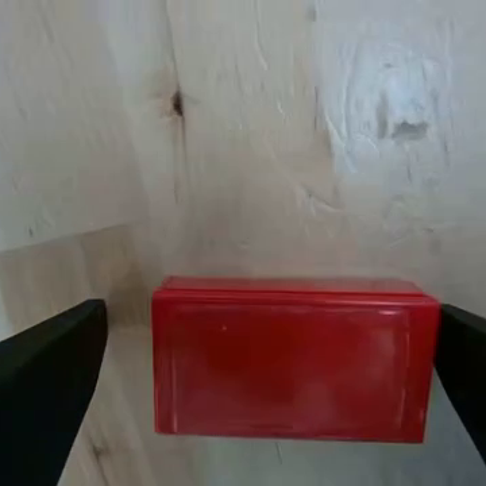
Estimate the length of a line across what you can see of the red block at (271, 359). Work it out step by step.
Actual size ≈ 6.0 cm
Endpoints: (153, 358), (434, 361)
Apparent size = √((434 - 153)² + (361 - 358)²) = 281 px
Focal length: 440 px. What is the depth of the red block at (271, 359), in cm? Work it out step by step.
Distance from the camera = focal length × actual size / apparent size = 440 × 6.0 / 281 = 9.4 cm
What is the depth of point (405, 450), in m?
0.115
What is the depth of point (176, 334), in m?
0.094
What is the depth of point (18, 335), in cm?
8.3
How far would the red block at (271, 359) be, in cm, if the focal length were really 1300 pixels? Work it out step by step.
Distance from the camera = focal length × actual size / apparent size = 1300 × 6.0 / 281 = 27.8 cm
